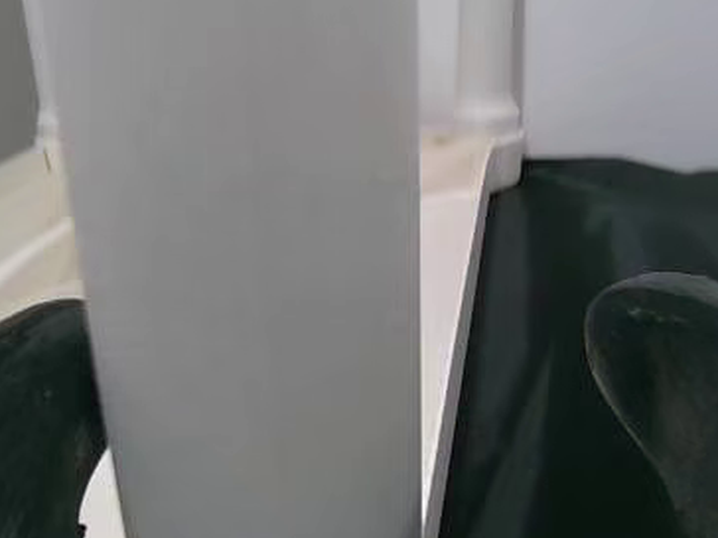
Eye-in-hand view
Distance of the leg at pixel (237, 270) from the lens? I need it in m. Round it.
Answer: approximately 0.07 meters
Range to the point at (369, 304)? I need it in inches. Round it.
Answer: approximately 3 inches
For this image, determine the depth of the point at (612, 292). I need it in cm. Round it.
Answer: approximately 10 centimeters
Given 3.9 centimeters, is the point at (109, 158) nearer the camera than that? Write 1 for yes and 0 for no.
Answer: 0
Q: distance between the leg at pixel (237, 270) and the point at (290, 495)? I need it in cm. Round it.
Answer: approximately 3 centimeters
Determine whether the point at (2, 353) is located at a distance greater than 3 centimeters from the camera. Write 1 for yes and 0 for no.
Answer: 1
